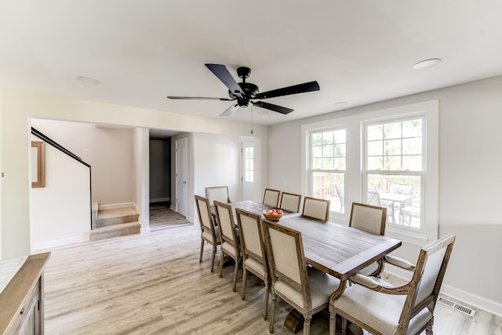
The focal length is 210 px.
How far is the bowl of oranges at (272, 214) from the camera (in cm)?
265.2
